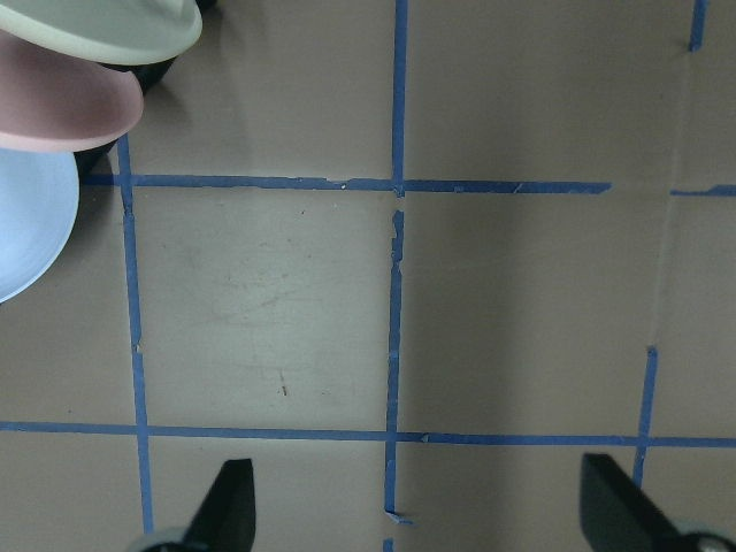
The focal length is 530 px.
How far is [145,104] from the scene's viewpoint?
0.47 meters

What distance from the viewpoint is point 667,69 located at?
1.455ft

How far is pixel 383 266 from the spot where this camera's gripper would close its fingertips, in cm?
33.6

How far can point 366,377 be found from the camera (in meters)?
0.51

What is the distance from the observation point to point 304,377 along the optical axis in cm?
51.3

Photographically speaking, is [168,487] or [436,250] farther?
[168,487]

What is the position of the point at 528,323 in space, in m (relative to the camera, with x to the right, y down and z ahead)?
(0.145, 0.045, 0.496)

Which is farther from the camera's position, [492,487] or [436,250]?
[492,487]

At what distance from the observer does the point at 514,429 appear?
51.7 centimetres

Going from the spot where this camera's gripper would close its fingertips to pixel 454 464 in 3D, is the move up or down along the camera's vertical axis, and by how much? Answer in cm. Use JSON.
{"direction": "down", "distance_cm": 12.9}

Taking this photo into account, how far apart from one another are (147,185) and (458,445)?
38.2cm

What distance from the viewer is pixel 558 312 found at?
49.2 centimetres

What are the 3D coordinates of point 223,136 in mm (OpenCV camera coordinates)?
(-132, -123, 470)

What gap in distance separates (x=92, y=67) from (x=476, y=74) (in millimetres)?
315

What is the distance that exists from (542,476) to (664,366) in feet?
0.52

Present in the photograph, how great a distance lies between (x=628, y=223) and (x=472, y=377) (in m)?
0.20

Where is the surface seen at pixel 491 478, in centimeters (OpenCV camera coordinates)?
(11.8, 20.3, 52.8)

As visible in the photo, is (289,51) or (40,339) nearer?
(289,51)

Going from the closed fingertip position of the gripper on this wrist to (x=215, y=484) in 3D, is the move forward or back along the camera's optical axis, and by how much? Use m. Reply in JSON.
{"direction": "back", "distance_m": 0.030}

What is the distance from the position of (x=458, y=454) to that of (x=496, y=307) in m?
0.15

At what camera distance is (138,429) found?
528mm

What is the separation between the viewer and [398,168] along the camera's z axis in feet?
1.55

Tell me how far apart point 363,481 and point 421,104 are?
36.6 centimetres

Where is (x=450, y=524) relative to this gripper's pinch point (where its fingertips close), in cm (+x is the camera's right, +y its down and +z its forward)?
(6.6, 19.5, 37.9)

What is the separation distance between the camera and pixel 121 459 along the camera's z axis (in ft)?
1.75
